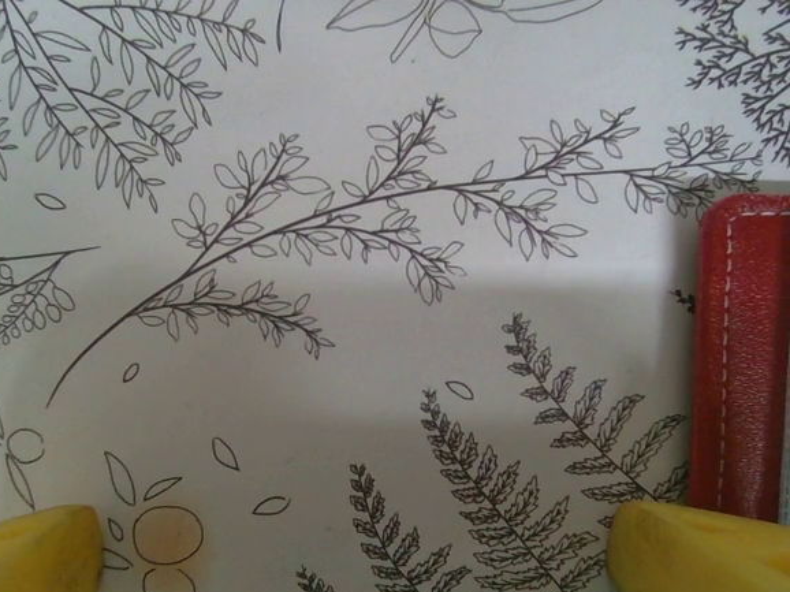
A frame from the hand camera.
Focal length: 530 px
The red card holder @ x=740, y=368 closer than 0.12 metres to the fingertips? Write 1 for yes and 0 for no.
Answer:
1
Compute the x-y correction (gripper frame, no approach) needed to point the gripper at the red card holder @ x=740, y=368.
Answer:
0.060 metres right, 0.029 metres up
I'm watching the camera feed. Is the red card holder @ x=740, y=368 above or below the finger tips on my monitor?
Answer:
above
